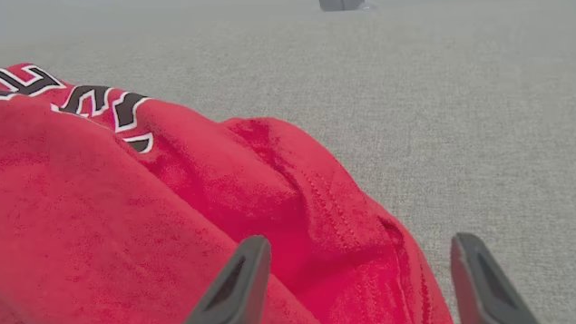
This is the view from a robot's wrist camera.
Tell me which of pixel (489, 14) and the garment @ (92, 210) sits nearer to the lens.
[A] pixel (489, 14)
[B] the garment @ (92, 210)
[B] the garment @ (92, 210)
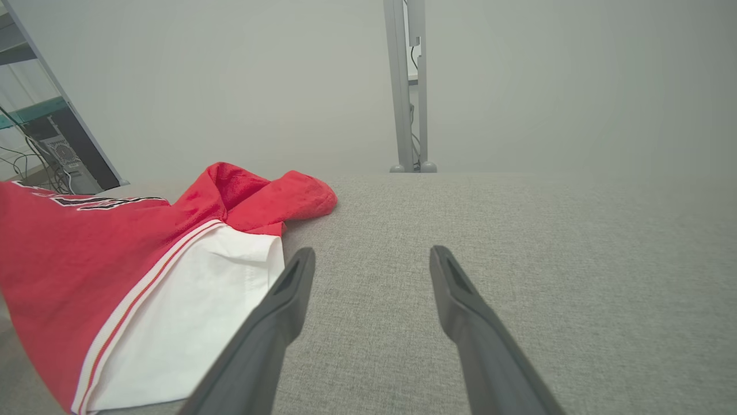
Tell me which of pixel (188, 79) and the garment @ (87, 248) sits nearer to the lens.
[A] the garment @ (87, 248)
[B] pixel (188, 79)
[A] the garment @ (87, 248)
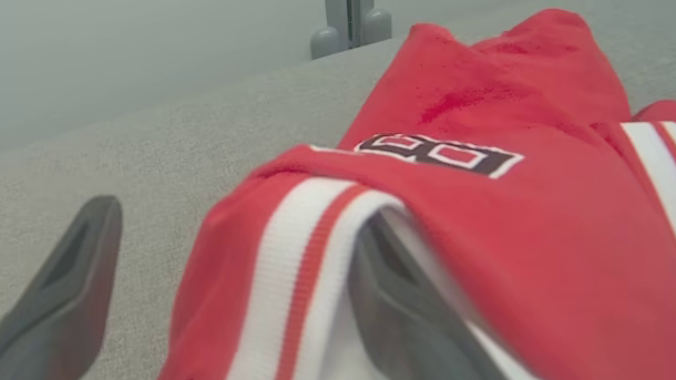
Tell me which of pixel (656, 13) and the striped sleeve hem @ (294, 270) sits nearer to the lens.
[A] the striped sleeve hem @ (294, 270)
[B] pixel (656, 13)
[A] the striped sleeve hem @ (294, 270)
